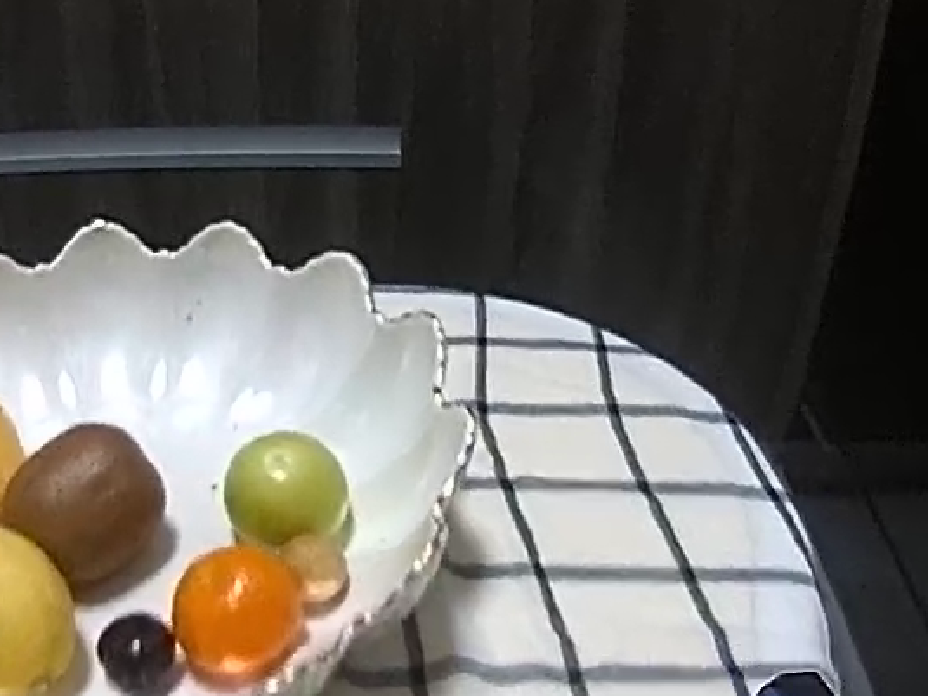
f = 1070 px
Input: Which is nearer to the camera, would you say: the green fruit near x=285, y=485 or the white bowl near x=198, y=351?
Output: The green fruit
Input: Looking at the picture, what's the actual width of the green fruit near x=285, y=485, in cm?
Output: Around 4.7 cm
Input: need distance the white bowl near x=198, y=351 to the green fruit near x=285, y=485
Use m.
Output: Around 0.127 m
